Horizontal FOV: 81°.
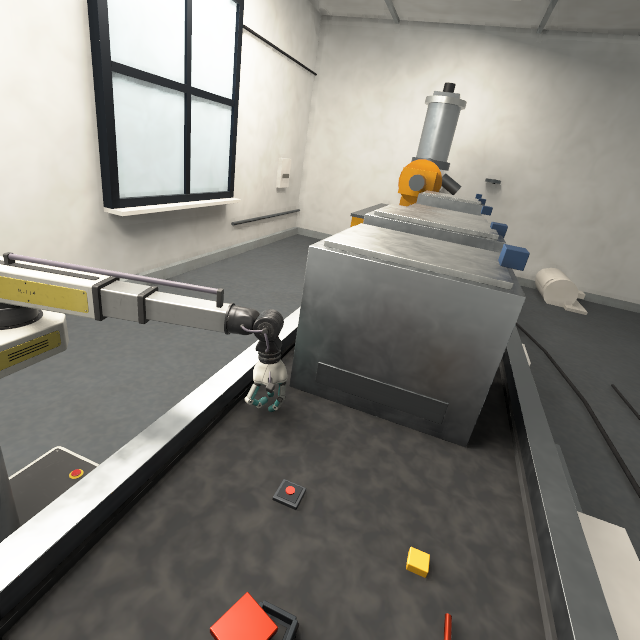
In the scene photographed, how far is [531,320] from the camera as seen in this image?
4.794 m

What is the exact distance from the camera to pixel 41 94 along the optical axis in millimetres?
2586

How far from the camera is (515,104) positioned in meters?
5.582

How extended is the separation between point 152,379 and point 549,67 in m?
6.514

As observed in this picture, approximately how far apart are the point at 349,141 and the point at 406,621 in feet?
22.776

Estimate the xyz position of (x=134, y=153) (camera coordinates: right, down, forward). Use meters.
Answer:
(-1.655, -1.485, 3.361)

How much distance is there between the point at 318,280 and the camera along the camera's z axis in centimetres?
102.4

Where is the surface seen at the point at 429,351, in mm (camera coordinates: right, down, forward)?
(286, 82, 983)

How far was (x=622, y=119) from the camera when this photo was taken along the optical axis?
5.231m

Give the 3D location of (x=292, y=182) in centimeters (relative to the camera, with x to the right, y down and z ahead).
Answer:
(-49.2, -245.9, 673.7)

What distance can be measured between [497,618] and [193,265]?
14.763ft

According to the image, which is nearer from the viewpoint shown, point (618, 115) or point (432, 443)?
point (432, 443)

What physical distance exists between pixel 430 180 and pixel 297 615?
4.579m

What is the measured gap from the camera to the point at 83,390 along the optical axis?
2.309m

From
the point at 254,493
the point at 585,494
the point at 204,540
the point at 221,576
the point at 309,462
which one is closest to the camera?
the point at 221,576

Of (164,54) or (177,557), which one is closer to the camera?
(177,557)

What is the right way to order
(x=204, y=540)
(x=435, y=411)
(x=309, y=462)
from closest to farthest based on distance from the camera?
1. (x=204, y=540)
2. (x=309, y=462)
3. (x=435, y=411)

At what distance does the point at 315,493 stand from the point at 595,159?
671.9 cm

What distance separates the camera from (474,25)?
5437mm

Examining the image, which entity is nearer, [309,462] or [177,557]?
[177,557]

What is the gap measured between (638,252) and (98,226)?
7.145 m

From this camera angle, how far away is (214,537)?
703 millimetres

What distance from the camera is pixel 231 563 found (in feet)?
2.182
